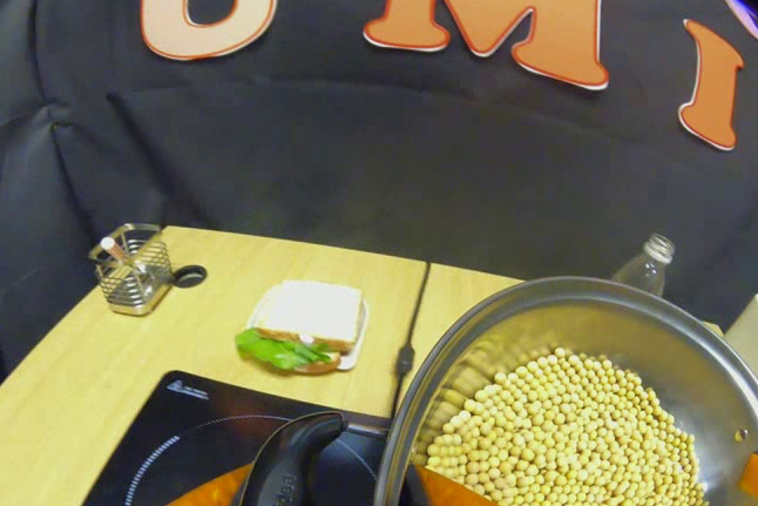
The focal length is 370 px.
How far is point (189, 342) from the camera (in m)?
0.41
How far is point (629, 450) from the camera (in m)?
0.15
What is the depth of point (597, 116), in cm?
31.0
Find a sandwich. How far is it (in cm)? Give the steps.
Position in the image: (299, 337)
Endpoints: (253, 319), (360, 335)
Size in the image = sqrt((360 - 253)**2 + (335 - 319)**2) = 108 px
Actual size ~ 11.8 cm
Depth = focal length * actual size / size in the image = 370 * 11.8 / 108 = 40.4 cm
